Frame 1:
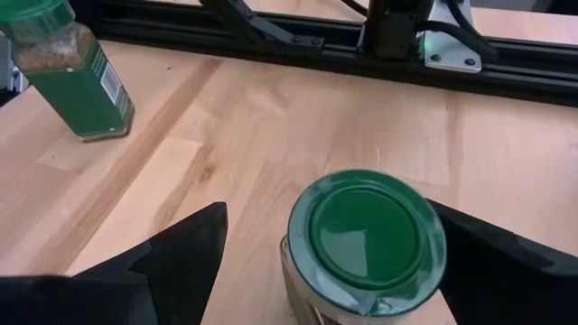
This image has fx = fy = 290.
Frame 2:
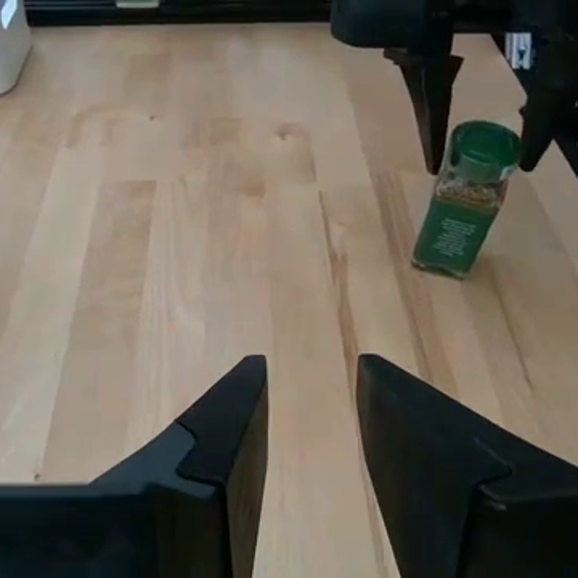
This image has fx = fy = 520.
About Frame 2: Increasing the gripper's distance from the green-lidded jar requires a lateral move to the left.
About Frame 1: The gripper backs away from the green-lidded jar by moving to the right.
